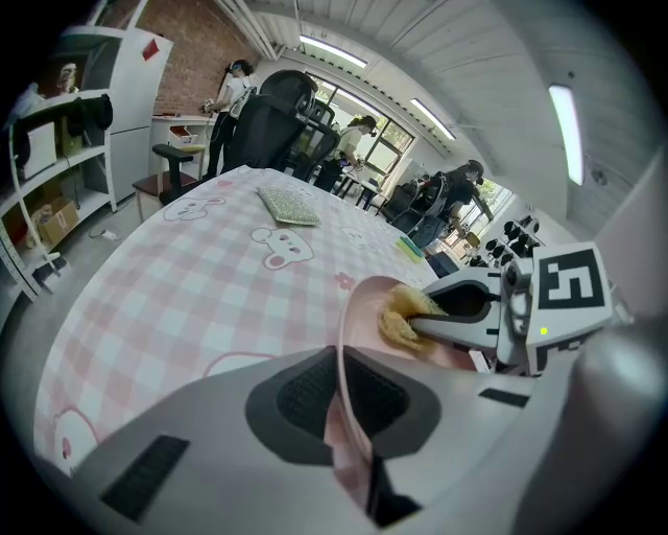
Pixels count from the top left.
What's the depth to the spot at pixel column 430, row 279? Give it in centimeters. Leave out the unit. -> 39.6
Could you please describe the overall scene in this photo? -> A wide-angle view shows gripper jaws working over a table with a pink and white checked cloth, with one jaw gripping the edge of a pink dish and another gripper touching a yellowish item on it. Behind the table are office chairs, several people and white shelves. The room has a brick wall, large windows and long ceiling lights.
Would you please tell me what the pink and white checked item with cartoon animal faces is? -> A tablecloth.
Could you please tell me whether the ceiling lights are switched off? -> No, they are on.
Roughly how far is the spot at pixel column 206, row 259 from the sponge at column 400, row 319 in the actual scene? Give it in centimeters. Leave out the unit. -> 21.5
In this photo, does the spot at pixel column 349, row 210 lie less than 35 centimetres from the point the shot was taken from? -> no
